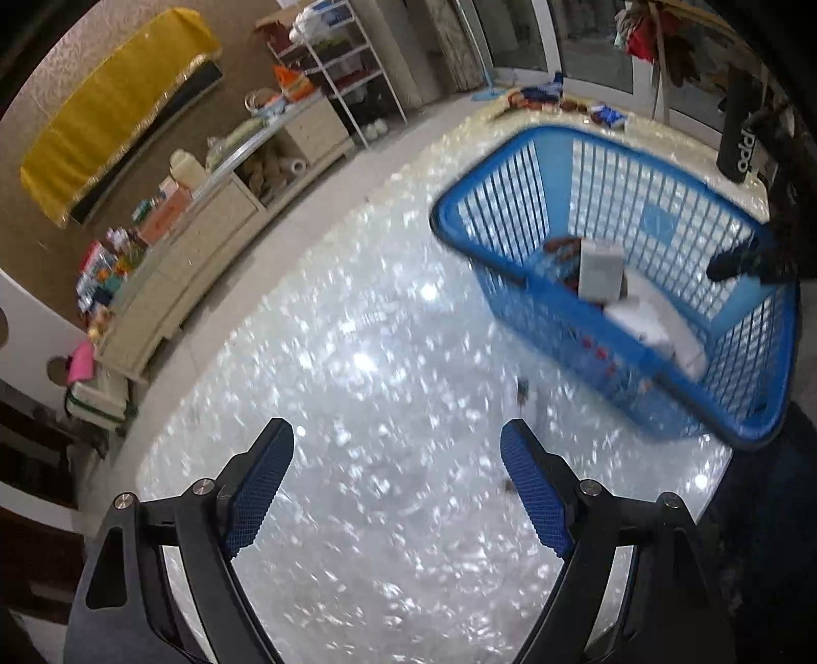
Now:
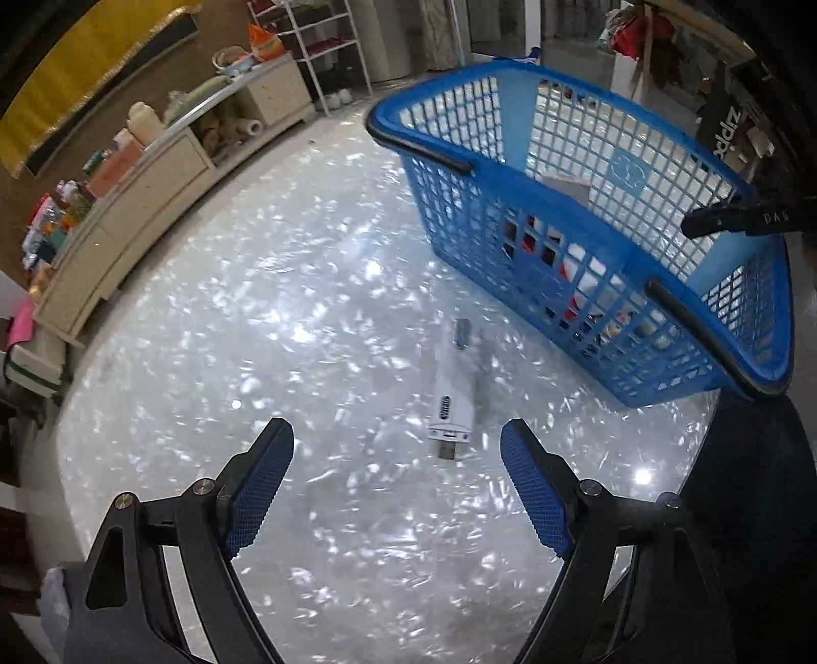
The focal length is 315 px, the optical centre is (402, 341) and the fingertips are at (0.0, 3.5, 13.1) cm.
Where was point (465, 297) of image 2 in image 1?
[523, 356]
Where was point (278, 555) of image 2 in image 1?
[372, 574]
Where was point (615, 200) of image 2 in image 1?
[648, 249]
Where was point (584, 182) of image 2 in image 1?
[619, 249]
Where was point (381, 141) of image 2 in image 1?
[447, 245]
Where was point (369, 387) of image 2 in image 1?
[448, 437]
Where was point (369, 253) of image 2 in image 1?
[439, 317]
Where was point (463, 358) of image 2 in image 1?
[524, 411]
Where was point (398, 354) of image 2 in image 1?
[470, 409]
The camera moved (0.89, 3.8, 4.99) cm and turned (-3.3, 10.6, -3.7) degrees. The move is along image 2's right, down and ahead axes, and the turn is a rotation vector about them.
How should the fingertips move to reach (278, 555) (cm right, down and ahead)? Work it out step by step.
Same point in image 1: (372, 574)
Lens distortion: too large to triangulate
Depth ≈ 18.6 cm
Right of the camera ≈ -9.5 cm
Down from the camera ≈ 16.4 cm
Offset = (right, down, depth) − fingertips = (-9.5, 16.4, 18.6) − (0.0, 3.5, 13.1) = (-9.5, 12.9, 5.5) cm
Between the fingers? no
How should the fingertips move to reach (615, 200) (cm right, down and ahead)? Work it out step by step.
Same point in image 1: (648, 249)
Lens distortion: too large to triangulate
Depth ≈ 21.5 cm
Right of the camera ≈ 19.1 cm
Down from the camera ≈ -12.7 cm
Offset = (right, down, depth) − fingertips = (19.1, -12.7, 21.5) − (0.0, 3.5, 13.1) = (19.1, -16.2, 8.4) cm
Between the fingers? no
